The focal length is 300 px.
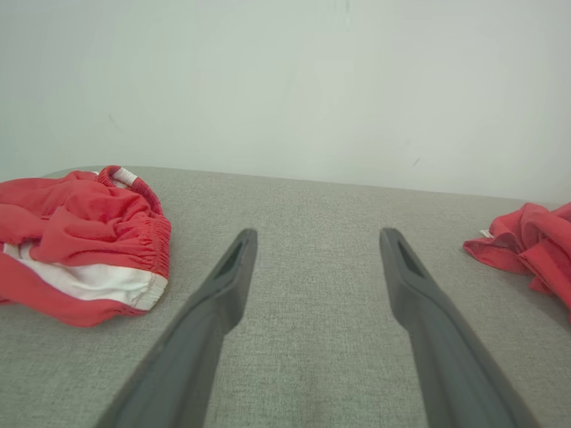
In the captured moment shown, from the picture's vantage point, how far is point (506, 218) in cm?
28.2

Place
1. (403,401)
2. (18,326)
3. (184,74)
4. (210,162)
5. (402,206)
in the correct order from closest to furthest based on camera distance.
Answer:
(403,401) → (18,326) → (402,206) → (184,74) → (210,162)

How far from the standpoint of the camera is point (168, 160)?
61.6 centimetres

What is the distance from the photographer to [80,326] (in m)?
0.20

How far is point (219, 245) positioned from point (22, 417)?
171 mm

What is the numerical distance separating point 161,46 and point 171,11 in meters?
0.06

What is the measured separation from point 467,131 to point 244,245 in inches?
24.53

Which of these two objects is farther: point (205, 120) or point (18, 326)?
point (205, 120)

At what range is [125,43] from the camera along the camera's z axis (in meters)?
0.53

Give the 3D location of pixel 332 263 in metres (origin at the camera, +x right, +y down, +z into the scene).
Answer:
(0.043, 0.046, 0.268)

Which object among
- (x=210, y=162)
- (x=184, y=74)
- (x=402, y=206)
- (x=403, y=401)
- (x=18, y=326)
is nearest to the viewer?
(x=403, y=401)

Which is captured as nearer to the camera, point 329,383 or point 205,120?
point 329,383

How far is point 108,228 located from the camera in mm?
228

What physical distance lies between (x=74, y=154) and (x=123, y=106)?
0.492 feet

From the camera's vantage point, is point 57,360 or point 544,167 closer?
point 57,360

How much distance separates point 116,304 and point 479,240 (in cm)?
31.6

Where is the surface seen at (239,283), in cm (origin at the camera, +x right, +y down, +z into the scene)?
(-1.3, 2.0, 8.8)

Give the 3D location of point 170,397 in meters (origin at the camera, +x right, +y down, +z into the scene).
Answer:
(-0.023, 0.036, 0.059)

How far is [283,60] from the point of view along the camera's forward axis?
53.0cm

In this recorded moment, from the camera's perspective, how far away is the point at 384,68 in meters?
0.53

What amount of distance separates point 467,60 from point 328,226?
44.2 centimetres

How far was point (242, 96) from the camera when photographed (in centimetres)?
56.0

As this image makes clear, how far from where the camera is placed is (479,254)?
0.28 metres
